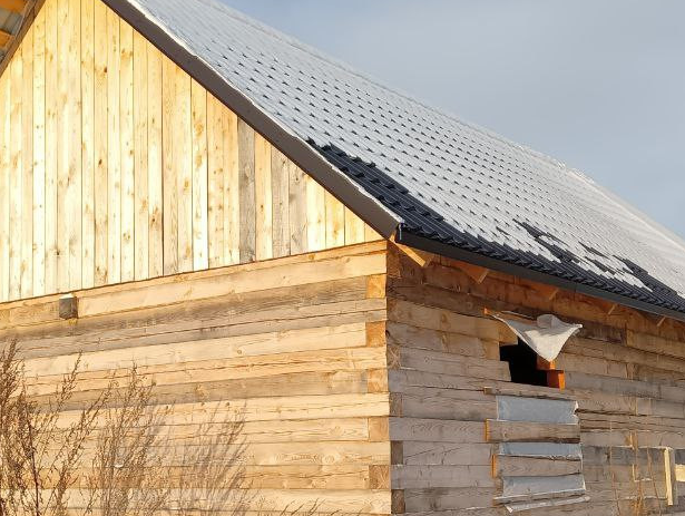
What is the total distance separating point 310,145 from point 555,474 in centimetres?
388

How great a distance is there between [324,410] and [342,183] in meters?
1.78

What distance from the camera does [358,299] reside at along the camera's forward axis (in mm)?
8416

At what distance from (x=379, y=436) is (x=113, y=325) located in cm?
320

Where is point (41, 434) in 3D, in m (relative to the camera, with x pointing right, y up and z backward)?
(-2.86, -1.67, -9.98)

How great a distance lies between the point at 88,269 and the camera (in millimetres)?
10367

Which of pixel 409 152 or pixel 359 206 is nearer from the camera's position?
pixel 359 206

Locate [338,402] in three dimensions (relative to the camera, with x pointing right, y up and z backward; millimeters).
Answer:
(-36, -1125, -8361)

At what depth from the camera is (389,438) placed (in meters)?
8.06

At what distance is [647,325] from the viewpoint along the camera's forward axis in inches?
477

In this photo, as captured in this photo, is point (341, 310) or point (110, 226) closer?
point (341, 310)

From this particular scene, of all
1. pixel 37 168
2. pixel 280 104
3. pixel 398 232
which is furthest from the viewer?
pixel 37 168

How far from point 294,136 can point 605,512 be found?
5.13m

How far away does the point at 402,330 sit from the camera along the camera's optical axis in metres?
8.44

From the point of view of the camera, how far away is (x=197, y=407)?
919 centimetres

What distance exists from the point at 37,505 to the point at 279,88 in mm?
4341

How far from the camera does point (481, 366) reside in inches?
367

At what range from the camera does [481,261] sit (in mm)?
8450

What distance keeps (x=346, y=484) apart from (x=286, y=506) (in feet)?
1.94

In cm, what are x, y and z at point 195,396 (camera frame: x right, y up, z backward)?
(-127, -120, -922)

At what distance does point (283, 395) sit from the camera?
8.70 m

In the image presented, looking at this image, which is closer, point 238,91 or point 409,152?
point 238,91

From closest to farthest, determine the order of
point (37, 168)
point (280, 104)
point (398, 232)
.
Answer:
point (398, 232) < point (280, 104) < point (37, 168)
